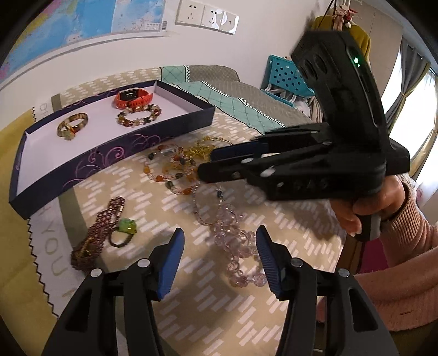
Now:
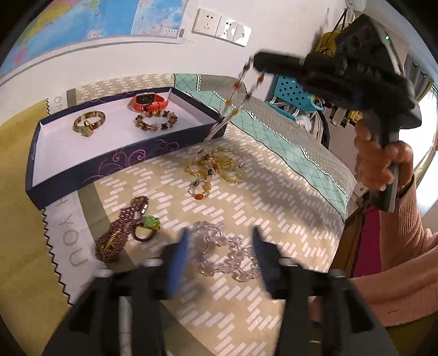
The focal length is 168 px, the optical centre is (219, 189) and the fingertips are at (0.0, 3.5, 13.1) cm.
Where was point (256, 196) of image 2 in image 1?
[249, 188]
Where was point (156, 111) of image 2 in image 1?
[139, 105]
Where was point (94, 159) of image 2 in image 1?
[69, 162]
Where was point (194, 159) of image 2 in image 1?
[177, 152]
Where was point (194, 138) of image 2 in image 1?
[178, 129]
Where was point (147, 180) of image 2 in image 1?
[126, 179]
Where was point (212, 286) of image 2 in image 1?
[196, 296]
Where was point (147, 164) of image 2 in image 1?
[127, 162]
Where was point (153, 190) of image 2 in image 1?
[132, 189]
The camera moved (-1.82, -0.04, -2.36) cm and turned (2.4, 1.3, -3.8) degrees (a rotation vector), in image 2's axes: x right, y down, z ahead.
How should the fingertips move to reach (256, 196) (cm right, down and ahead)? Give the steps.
In image 1: (249, 188)
Lens distortion: too large to triangulate
Depth by eye: about 20.5 cm
Right of the camera = (x - centre x) * depth / focal length = (256 - 219) * 20.5 / 168 = 4.5 cm
Down from the camera = (y - centre y) * depth / focal length = (196 - 189) * 20.5 / 168 = 0.9 cm
Offset = (right, down, depth) - fingertips = (4.5, 0.9, 20.5) - (0.0, 3.5, 13.1) = (4.5, -2.6, 7.4) cm
Is that point where the fingertips would close? no
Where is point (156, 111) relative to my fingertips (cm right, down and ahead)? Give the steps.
In image 1: (139, 105)
Lens distortion: too large to triangulate
Depth by eye: about 26.5 cm
Right of the camera: about -11.4 cm
Down from the camera: about -14.2 cm
Offset = (right, down, depth) - fingertips = (-11.4, -14.2, 26.5) - (0.0, 3.5, 13.1) = (-11.4, -17.7, 13.4) cm
Is that point where the fingertips would close? no
